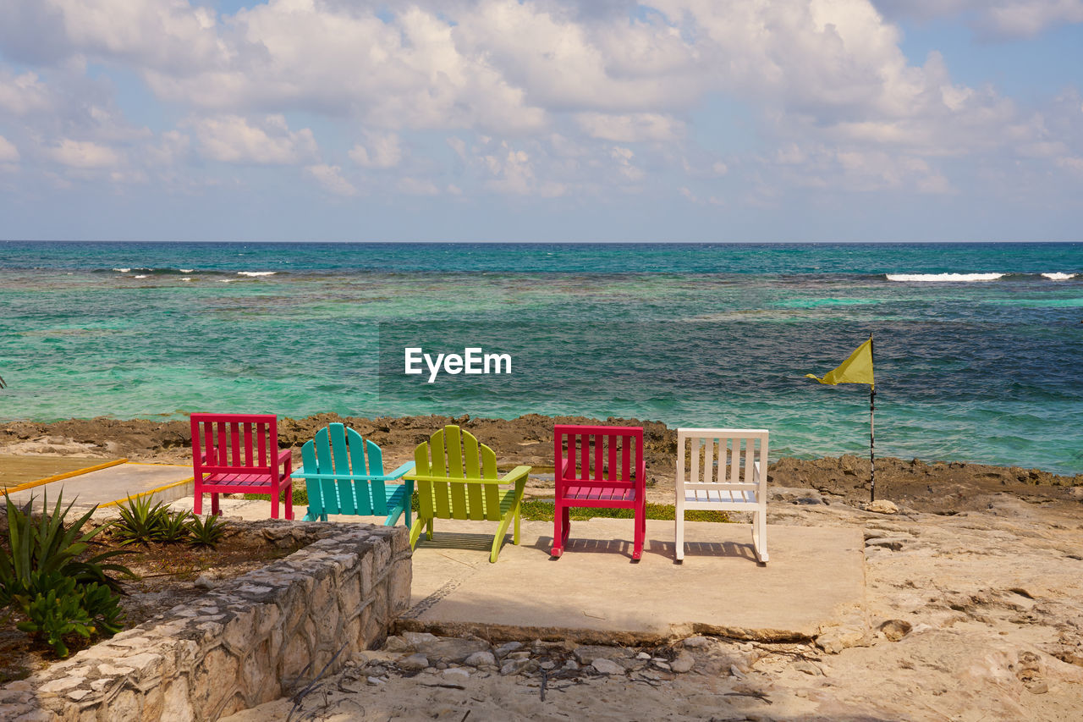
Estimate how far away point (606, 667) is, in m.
4.730
